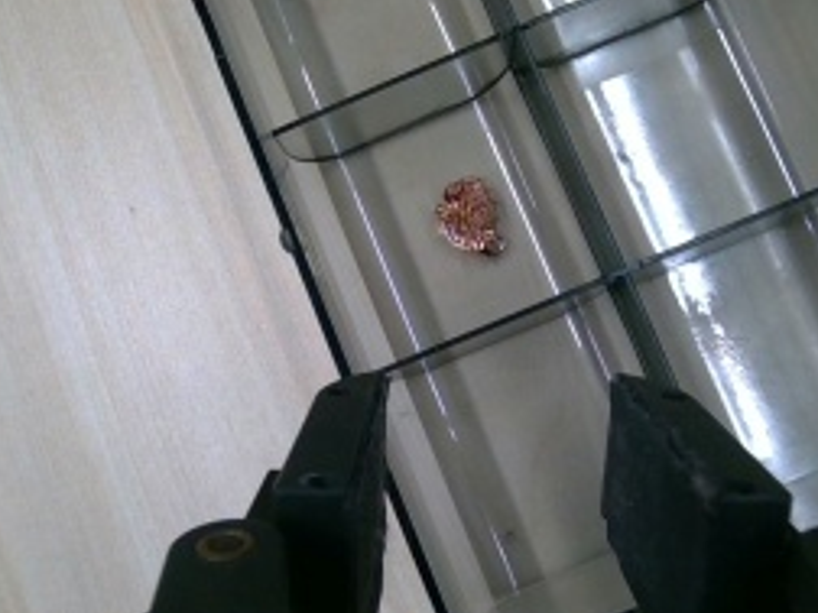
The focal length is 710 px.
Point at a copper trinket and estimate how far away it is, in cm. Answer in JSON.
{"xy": [469, 218], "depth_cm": 17.7}
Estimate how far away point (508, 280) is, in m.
0.18
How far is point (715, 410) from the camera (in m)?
0.17
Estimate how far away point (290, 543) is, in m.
0.07
